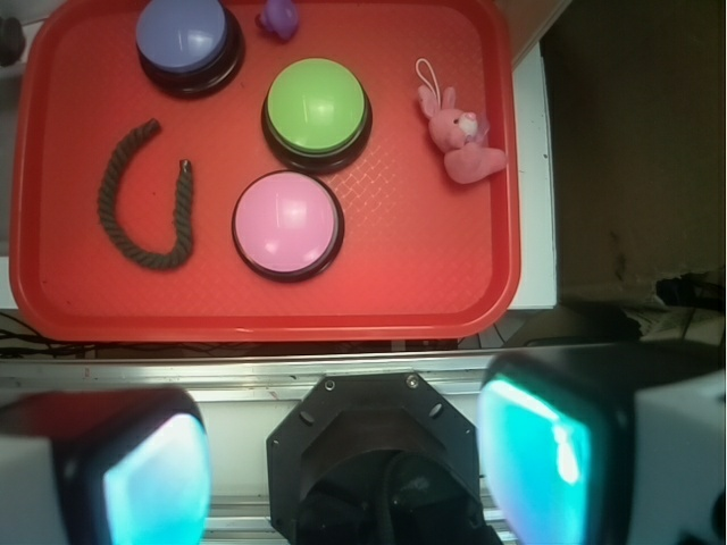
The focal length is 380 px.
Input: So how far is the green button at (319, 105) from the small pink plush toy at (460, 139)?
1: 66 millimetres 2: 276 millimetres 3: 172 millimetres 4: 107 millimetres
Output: 4
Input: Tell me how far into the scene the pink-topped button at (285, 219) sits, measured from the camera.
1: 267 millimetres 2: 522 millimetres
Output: 1
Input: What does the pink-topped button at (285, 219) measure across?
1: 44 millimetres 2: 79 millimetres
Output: 2
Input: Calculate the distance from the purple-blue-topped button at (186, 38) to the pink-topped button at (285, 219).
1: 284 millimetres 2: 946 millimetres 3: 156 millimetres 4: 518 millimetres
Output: 3
